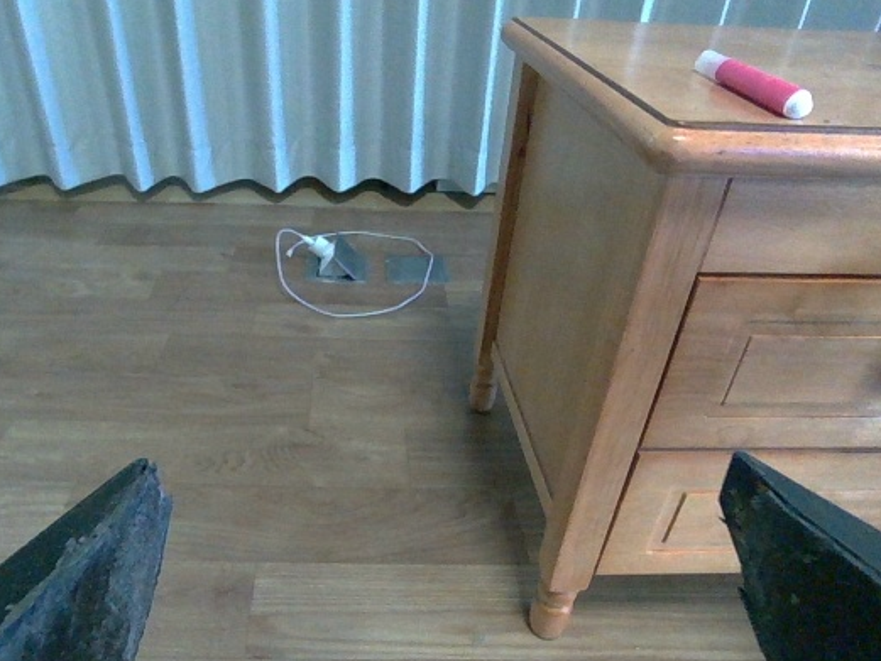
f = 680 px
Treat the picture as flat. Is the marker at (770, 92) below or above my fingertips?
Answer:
above
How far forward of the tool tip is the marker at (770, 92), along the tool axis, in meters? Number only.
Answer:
0.334
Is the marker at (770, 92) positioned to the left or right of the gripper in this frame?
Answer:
right
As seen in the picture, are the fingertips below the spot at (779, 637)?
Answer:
no
